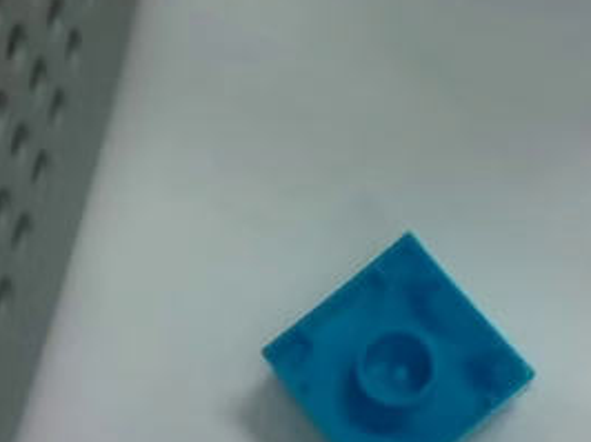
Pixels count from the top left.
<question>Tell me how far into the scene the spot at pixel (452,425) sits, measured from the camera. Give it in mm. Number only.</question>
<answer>214</answer>
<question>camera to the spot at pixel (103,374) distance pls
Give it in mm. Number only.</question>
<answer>230</answer>
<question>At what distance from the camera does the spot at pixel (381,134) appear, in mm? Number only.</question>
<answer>240</answer>
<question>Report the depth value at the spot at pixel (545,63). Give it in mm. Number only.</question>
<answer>241</answer>
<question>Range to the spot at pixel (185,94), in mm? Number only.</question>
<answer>246</answer>
